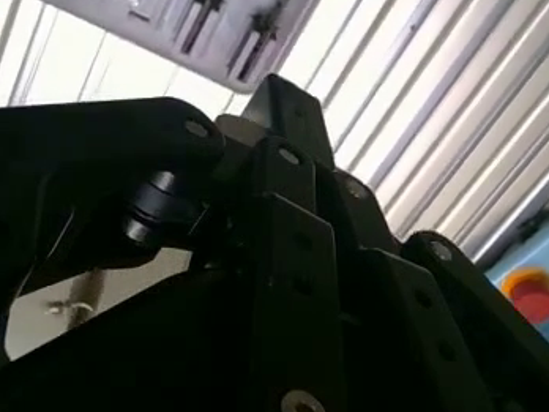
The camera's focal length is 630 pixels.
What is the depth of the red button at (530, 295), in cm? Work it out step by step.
True size ≈ 3.0 cm
Opposite edges: (521, 282), (546, 318)
Apparent size = √((546 - 521)² + (318 - 282)²) = 44 px
Distance from the camera = focal length × true size / apparent size = 630 × 3.0 / 44 = 43.0 cm
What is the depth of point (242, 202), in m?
0.106
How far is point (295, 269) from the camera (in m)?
0.085
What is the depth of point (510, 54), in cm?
38.2
